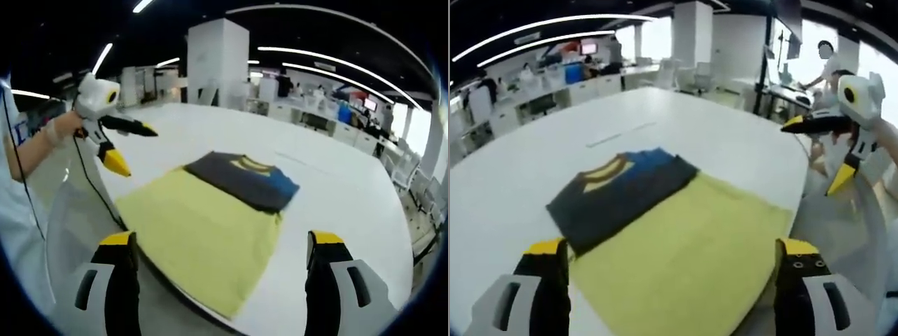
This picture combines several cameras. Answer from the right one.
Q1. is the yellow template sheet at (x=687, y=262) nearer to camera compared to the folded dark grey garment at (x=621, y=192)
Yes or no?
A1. Yes.

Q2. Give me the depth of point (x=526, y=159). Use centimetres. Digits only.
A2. 45.4

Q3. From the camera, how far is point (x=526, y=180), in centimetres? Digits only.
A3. 36.8

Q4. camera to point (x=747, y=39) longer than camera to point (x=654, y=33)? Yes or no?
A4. No.

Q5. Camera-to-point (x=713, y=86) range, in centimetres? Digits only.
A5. 352.6

